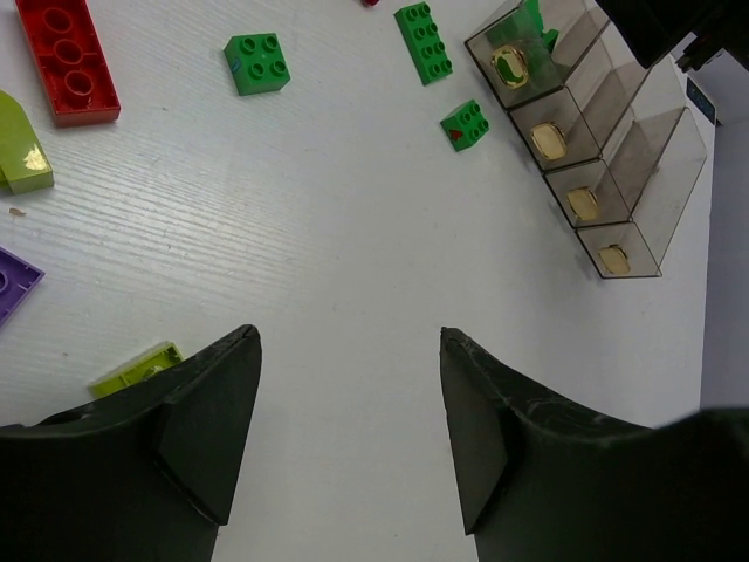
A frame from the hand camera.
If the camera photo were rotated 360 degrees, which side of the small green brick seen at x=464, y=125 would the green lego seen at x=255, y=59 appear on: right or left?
left
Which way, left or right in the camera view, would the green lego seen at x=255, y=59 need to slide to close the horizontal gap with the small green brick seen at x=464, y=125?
right
